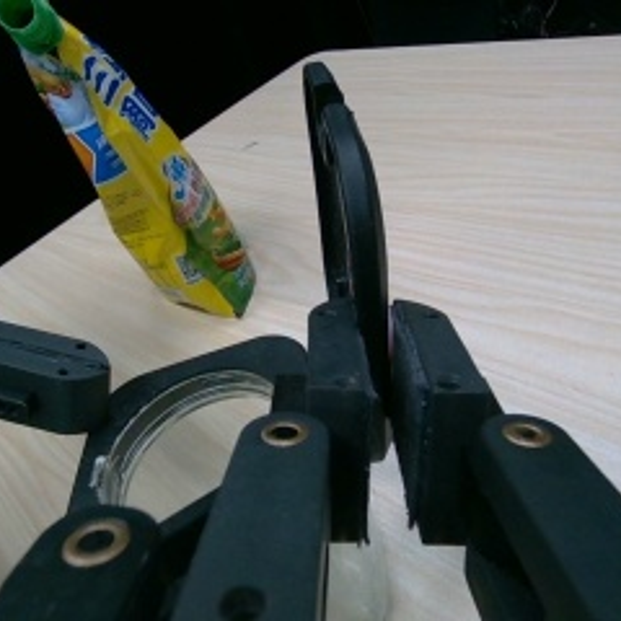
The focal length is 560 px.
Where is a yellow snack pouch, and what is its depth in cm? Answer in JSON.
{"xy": [172, 223], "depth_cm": 29.7}
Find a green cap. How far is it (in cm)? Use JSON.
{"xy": [42, 27], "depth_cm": 24.0}
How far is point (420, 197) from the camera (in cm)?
37.1
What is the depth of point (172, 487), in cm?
25.5
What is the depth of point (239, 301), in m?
0.33
